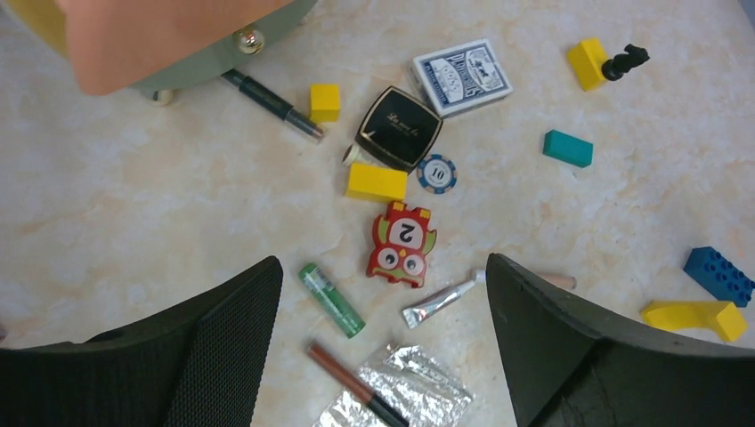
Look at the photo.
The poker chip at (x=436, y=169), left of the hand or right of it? Relative to the end effector, the poker chip at (x=436, y=169) falls on the right.
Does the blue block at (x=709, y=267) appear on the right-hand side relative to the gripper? yes
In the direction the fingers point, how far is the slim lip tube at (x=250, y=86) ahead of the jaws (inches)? The along-axis distance from the fingertips to the slim lip tube at (x=250, y=86) works out to 8.7in.
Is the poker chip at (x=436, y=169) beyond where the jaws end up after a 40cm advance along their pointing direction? no
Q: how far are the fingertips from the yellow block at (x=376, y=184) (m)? Measured at the fingertips, my distance to the yellow block at (x=376, y=184) is 0.188m.
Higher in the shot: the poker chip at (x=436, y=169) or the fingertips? The poker chip at (x=436, y=169) is higher in the shot.
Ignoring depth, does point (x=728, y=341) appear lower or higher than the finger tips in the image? Point (x=728, y=341) is lower in the image.
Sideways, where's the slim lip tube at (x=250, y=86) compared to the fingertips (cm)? The horizontal offset in the image from the tool tip to the slim lip tube at (x=250, y=86) is 11.8cm to the left.
